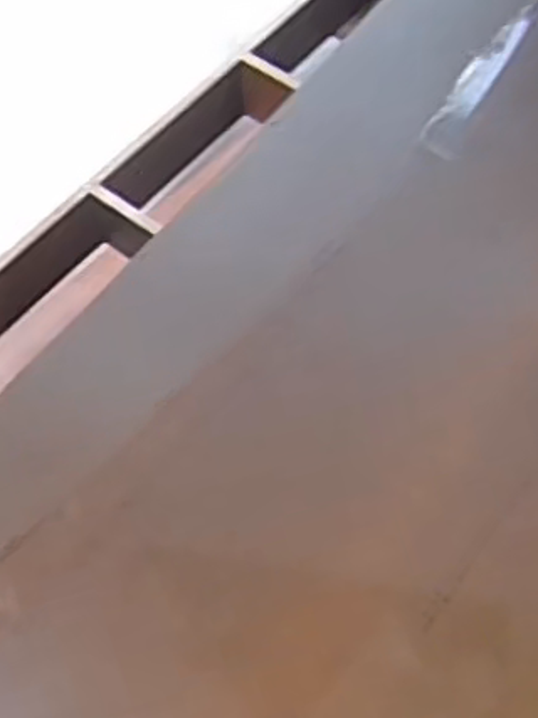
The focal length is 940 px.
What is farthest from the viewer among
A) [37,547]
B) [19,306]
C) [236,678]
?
[19,306]

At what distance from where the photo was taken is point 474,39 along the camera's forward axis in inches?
63.04

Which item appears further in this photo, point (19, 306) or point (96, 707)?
point (19, 306)

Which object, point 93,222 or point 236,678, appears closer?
point 236,678

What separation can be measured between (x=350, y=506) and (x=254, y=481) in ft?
0.421

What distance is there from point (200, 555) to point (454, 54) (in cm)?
95.7

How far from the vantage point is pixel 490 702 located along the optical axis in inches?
38.50

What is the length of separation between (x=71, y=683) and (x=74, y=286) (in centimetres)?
70.3

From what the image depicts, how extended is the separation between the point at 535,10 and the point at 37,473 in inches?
44.92

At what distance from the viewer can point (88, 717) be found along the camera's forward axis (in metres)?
1.045

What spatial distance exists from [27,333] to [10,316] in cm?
3.6

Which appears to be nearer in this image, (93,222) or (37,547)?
(37,547)

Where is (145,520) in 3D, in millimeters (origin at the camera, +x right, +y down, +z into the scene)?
(-153, 201, 1147)

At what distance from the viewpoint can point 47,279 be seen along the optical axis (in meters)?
1.556

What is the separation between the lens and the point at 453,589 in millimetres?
1050

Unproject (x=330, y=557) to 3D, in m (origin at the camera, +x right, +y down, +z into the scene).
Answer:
(0.070, 0.227, 1.049)

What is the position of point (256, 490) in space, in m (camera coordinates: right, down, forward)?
(-0.016, 0.161, 1.128)

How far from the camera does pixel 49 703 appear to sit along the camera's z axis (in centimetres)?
105.9

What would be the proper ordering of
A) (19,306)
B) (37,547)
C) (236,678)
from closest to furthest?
1. (236,678)
2. (37,547)
3. (19,306)

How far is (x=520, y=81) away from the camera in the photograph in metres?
1.502

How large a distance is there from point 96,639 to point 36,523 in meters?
0.171

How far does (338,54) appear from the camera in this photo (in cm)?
173.6

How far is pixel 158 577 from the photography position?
1.105m
